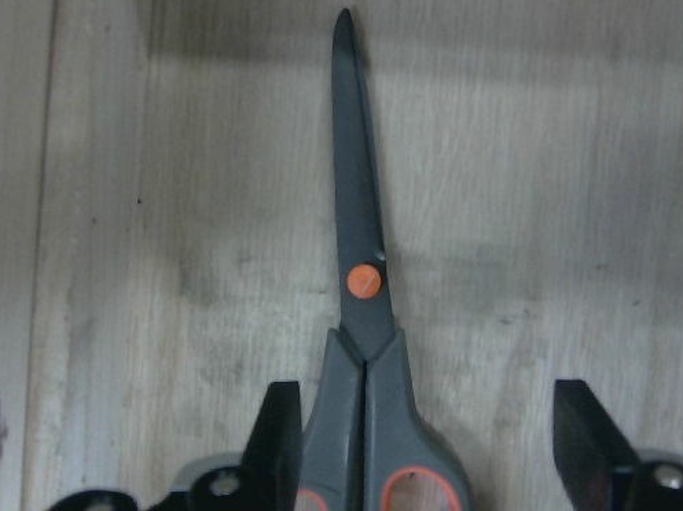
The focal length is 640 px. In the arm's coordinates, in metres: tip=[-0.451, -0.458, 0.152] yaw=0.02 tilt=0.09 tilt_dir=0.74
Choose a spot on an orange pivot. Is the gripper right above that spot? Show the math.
Orange pivot: at (364, 278)
Where the gripper would land: (412, 374)
Gap right in the image ≈ -0.013 m
Gap up in the image ≈ 0.028 m
Image right, in the arm's axes = (cos(yaw), sin(yaw)) = (cos(0.02), sin(0.02)) = (1.000, 0.020)
Image up, in the arm's axes = (-sin(yaw), cos(yaw)) = (-0.020, 1.000)
Move = gap right × image right + gap up × image up = -0.013 × (1.000, 0.020) + 0.028 × (-0.020, 1.000) = (-0.014, 0.028) m
New position = tip + move = (-0.451, -0.458) + (-0.014, 0.028) = (-0.465, -0.430) m
Distance to move = √((-0.014)² + 0.028²) = 0.031 m
Lined up (within 0.02 m)? 0.031 ≥ 0.02, so no
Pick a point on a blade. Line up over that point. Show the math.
Blade: at (367, 319)
Where the gripper would land: (412, 374)
Gap right in the image ≈ -0.013 m
Gap up in the image ≈ 0.015 m
Image right, in the arm's axes = (cos(yaw), sin(yaw)) = (cos(0.02), sin(0.02)) = (1.000, 0.020)
Image up, in the arm's axes = (-sin(yaw), cos(yaw)) = (-0.020, 1.000)
Move = gap right × image right + gap up × image up = -0.013 × (1.000, 0.020) + 0.015 × (-0.020, 1.000) = (-0.013, 0.015) m
New position = tip + move = (-0.451, -0.458) + (-0.013, 0.015) = (-0.464, -0.443) m
Distance to move = √((-0.013)² + 0.015²) = 0.01985 m
Lined up before the move (within 0.02 m)? 0.01985 < 0.02, so yes
